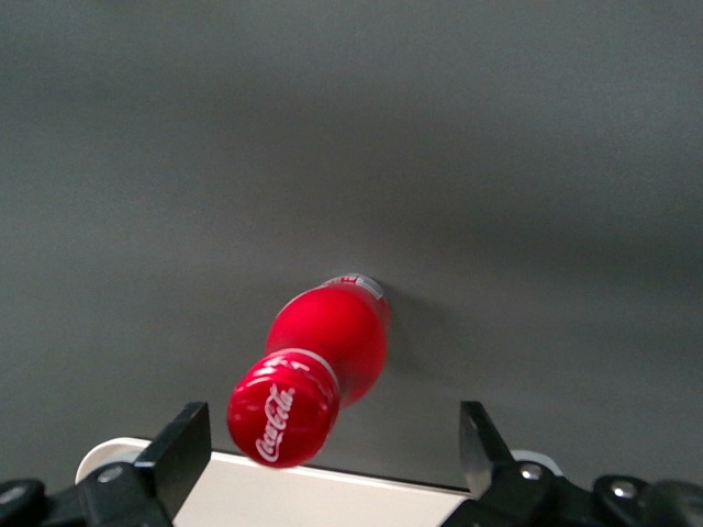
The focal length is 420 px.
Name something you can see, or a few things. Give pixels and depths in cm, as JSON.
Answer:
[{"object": "red Coca-Cola bottle", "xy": [330, 362], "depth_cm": 12.7}, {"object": "dark grey table", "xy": [352, 144], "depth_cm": 28.7}, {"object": "pale tray", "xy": [330, 494], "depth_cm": 29.7}]

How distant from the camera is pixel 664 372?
28.1 cm

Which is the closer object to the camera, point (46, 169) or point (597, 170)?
point (597, 170)

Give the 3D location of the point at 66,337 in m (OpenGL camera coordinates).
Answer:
(-0.213, -0.054, -0.308)

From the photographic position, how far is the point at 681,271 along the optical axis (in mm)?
277

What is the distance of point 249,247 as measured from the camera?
295 millimetres

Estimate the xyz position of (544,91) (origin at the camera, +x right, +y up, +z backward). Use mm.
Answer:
(124, 114, -278)

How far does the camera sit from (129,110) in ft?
0.973

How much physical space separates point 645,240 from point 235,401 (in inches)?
11.18

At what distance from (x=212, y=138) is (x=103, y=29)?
110 mm

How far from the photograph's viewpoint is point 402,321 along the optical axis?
0.290 metres

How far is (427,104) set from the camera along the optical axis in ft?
0.928

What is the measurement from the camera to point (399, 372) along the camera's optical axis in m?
0.292

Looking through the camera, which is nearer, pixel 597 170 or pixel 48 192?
pixel 597 170

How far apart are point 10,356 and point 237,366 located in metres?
0.173

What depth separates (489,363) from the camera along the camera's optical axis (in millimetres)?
288

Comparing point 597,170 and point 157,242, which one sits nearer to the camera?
point 597,170

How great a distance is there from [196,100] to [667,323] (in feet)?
1.162
